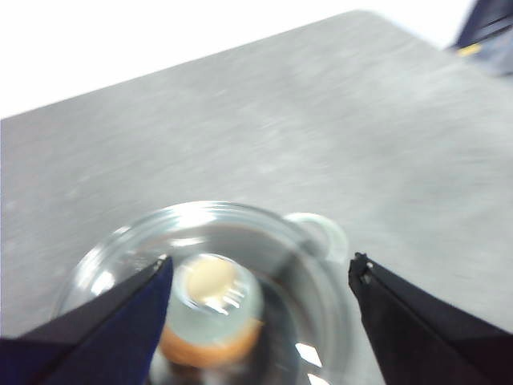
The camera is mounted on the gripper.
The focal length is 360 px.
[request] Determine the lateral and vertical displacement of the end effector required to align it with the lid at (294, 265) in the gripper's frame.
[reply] Right by 1.3 in, then down by 4.8 in.
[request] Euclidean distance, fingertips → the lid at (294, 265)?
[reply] About 9.2 in.
